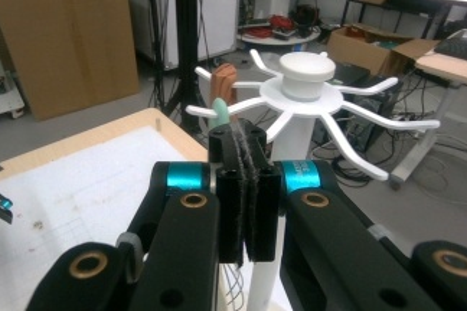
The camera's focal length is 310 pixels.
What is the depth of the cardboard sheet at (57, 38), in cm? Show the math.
True size ≈ 73.4 cm
Edges: (7, 45), (132, 30)
Size in pixels = √((132 - 7)² + (45 - 30)²) = 126 px
Depth = focal length × true size / size in pixels = 310 × 73.4 / 126 = 180.6 cm
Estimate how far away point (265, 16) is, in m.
3.064
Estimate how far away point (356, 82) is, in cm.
171.5
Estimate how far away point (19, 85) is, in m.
2.304
